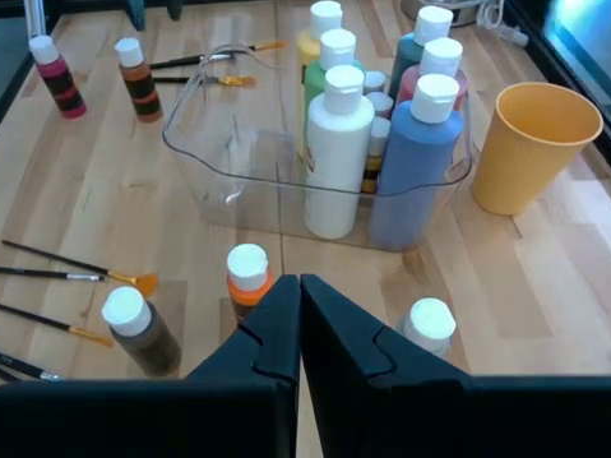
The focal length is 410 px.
the white cap at 125,310 how wide
=> Best guess: 3.2 centimeters.
If you stretched a string from the yellow bottle at 322,19 straight to the white bottle at 341,109, how long would it be?
=> Just about 10.5 centimeters.
Who's farther from the camera here, the white bottle at 341,109 or the yellow bottle at 322,19?
=> The yellow bottle, I'd say.
